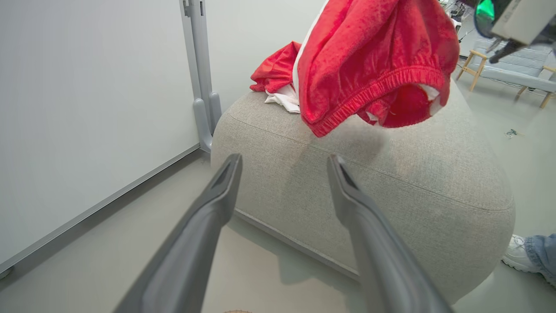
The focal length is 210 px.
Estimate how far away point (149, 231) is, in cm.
54.4
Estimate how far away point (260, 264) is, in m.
0.505
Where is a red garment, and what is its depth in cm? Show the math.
Location: (381, 48)
Edge pixels: (297, 68), (454, 68)
Size in the image = 454 - 297 = 157 px
Actual size: about 14.1 cm
Distance = focal length * actual size / size in the image = 210 * 14.1 / 157 = 18.9 cm
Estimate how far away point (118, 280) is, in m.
0.444
